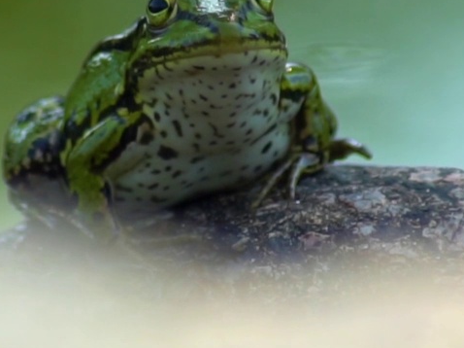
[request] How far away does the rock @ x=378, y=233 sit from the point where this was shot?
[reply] 166 mm
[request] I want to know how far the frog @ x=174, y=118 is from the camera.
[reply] 201 mm
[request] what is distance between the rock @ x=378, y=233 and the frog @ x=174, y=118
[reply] 52 mm
